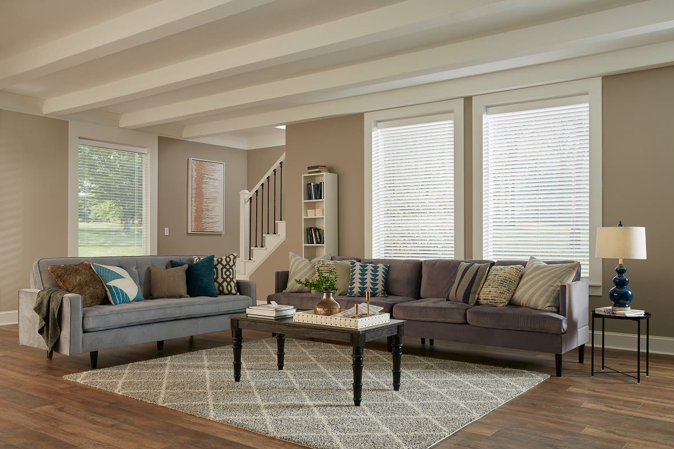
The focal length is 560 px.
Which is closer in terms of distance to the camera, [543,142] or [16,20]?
[16,20]

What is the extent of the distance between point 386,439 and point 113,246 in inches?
261

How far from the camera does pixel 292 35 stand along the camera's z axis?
4.98 m

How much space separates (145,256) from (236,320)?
1964 mm

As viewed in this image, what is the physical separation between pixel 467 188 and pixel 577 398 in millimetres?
2989

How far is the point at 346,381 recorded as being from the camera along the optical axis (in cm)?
403

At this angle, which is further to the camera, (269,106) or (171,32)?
(269,106)

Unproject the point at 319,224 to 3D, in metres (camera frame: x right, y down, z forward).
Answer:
(-0.23, 0.00, 7.44)

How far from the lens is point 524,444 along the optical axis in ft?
9.23

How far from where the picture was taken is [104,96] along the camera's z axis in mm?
6648

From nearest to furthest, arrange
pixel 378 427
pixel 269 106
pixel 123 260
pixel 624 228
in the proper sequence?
pixel 378 427, pixel 624 228, pixel 123 260, pixel 269 106

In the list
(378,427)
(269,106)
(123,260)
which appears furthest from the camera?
(269,106)

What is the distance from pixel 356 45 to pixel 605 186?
276 centimetres

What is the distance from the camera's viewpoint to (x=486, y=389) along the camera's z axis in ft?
12.5

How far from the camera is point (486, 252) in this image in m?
6.11

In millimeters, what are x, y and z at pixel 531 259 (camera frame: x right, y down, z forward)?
(1753, 311, 5035)

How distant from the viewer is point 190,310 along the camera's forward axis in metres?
5.14

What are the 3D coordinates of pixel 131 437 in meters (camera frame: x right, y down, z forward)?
(-1.07, 1.11, 2.90)

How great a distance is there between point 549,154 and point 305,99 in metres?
2.94

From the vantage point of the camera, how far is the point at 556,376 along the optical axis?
4.24 meters

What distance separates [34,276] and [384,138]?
4130 mm

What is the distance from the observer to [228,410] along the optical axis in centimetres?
334
